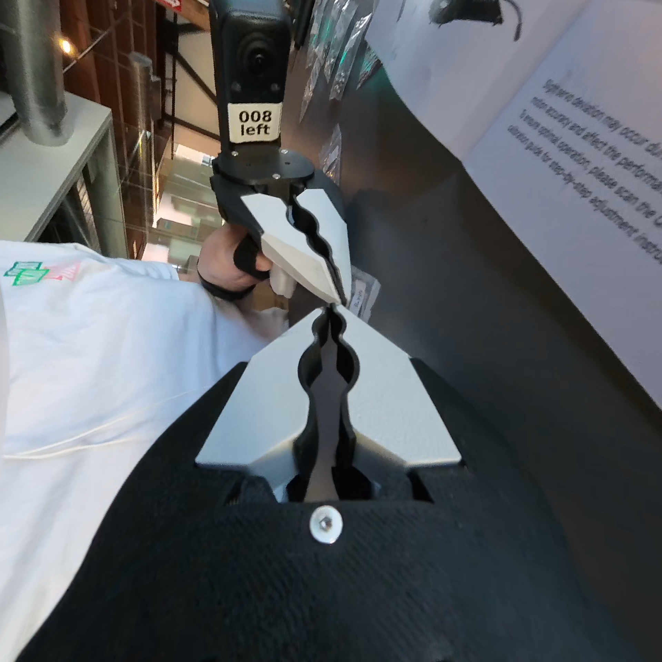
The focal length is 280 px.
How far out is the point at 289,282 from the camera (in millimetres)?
197

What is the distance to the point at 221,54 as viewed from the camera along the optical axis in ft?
0.525

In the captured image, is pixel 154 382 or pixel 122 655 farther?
pixel 154 382

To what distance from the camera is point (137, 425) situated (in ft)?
0.662

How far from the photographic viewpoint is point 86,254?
277 mm

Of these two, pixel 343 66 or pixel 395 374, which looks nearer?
pixel 395 374

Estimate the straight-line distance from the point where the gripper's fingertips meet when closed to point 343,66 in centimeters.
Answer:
25.7

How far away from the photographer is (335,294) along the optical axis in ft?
0.521

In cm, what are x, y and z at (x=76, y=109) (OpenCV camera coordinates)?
(-284.7, -247.3, 310.5)

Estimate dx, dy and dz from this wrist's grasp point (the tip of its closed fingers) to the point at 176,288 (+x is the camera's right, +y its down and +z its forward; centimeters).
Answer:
(-15.9, -3.1, 13.6)

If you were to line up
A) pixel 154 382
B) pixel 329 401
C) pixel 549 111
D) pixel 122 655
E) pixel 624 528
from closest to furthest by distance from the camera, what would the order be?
pixel 122 655 → pixel 624 528 → pixel 549 111 → pixel 329 401 → pixel 154 382

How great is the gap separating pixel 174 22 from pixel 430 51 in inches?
293.81

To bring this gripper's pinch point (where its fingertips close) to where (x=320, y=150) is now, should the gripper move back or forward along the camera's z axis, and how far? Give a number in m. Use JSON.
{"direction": "forward", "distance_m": 0.138}

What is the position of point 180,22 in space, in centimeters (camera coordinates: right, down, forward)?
(-259.1, -532.8, 479.3)

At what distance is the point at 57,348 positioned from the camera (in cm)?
20.9

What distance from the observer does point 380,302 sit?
159mm

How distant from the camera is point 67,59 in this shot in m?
3.700

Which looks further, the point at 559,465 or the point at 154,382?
the point at 154,382

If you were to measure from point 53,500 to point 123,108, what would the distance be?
6.832 metres

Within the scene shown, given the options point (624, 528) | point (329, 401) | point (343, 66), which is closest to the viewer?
point (624, 528)

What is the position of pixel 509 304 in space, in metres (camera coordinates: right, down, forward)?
(0.060, -0.009, 0.093)

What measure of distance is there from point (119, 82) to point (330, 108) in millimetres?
6492

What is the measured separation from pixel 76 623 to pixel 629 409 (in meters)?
0.113

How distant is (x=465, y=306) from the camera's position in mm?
108

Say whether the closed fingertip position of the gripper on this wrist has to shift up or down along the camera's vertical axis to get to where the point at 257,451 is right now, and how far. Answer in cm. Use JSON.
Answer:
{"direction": "down", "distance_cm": 4.2}

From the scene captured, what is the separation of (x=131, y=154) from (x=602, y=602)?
640.8 centimetres

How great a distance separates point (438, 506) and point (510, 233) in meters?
0.090
